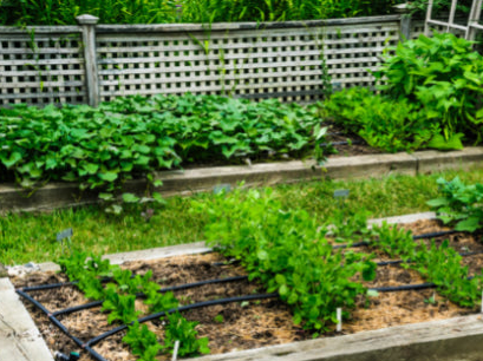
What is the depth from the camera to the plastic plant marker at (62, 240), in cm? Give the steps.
Edge pixels: (63, 229), (63, 251)
Real size parallel to the image plane ≈ 11.4 cm
Size in pixels = 251 - 229 = 22 px
Focal length ≈ 790 px
Depth = focal length * real size / size in pixels = 790 * 11.4 / 22 = 409.4 cm
